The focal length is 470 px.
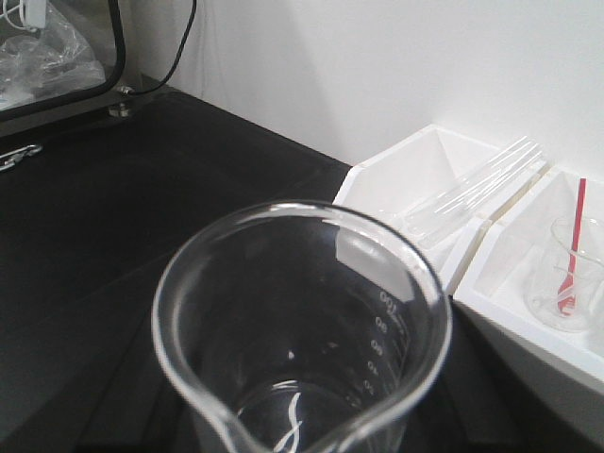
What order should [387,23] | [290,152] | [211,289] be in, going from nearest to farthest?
[211,289] < [387,23] < [290,152]

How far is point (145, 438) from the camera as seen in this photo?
2.82 inches

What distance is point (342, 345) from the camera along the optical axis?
0.392 feet

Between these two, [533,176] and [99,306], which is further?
[533,176]

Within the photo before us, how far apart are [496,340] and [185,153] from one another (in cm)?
78.4

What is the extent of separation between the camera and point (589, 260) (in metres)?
0.530

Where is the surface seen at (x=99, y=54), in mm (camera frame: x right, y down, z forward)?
(-352, -280, 826)

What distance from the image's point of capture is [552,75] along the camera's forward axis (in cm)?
53.3

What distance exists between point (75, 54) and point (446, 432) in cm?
88.2

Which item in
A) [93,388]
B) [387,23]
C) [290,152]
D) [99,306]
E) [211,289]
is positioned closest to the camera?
[93,388]

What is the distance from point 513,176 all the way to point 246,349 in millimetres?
568

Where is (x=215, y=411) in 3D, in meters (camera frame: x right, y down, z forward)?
(-0.014, 0.034, 0.080)

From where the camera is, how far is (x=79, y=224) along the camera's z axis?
63.9cm

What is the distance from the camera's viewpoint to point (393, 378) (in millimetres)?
106

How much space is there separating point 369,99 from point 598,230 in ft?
1.150

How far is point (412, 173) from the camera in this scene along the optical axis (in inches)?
24.65

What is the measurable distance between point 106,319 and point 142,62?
0.755 metres

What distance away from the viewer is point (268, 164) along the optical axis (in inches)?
31.84

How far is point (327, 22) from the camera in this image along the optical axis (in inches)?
27.84

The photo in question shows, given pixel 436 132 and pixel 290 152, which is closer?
pixel 436 132

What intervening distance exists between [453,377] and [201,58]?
945 mm

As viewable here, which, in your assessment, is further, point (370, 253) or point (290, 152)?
point (290, 152)

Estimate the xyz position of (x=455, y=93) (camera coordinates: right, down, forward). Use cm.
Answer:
(20.5, -15.7, 61.7)
